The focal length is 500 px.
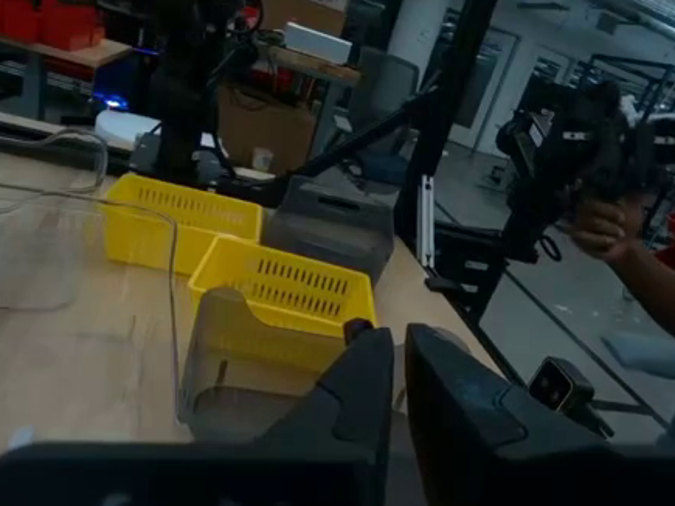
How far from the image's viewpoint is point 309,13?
2.397 m

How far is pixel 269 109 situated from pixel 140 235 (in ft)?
6.679

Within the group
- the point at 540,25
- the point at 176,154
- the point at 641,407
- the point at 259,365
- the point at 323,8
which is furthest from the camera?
the point at 540,25

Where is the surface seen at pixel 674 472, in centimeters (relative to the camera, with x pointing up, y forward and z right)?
(-1.6, 3.4, 2.4)

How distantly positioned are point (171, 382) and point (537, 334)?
2.368 m

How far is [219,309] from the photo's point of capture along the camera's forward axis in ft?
1.156

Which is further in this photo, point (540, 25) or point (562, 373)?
point (540, 25)

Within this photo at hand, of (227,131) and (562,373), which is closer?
(562,373)

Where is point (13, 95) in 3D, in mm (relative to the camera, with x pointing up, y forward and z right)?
(862, 2823, -1773)

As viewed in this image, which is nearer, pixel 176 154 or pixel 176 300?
pixel 176 300

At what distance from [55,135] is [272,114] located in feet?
5.767

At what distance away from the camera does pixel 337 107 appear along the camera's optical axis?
267.2 centimetres

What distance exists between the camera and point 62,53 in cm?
196.0

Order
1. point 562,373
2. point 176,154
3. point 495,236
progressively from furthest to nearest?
point 495,236 > point 176,154 > point 562,373

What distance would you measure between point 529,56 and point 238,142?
284.2 cm

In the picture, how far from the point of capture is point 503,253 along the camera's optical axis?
0.881 m

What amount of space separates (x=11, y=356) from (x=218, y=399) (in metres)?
0.138

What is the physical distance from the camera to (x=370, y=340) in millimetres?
95

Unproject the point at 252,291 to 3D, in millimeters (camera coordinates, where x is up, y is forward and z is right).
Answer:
(-39, 511, -86)

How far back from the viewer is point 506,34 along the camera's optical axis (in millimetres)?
4065

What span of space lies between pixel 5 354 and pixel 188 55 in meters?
0.418

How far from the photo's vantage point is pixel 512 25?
159.59 inches

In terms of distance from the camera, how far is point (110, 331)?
394 millimetres
